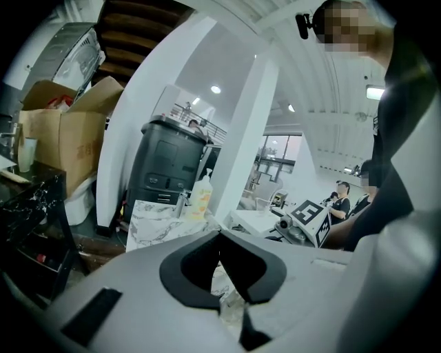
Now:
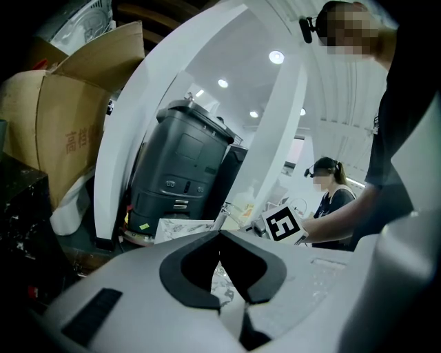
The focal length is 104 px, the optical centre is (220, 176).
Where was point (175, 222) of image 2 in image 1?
[144, 203]
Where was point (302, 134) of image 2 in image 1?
[296, 130]
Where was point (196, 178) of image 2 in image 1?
[175, 175]
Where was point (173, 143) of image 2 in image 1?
[153, 148]
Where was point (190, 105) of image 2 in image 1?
[163, 119]
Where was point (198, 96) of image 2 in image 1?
[194, 104]
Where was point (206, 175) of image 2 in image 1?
[184, 173]
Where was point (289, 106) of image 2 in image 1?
[253, 103]
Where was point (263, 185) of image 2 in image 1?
[231, 178]
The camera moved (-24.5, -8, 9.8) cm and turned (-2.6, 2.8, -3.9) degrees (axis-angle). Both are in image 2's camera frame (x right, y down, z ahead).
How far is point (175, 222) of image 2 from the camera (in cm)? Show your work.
In image 1: (144, 203)
Lens distortion: too large to triangulate
Depth by eye ~ 35.3 cm
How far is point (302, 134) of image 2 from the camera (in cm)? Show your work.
In image 1: (296, 130)
Lens distortion: too large to triangulate
Depth by eye ~ 418.9 cm
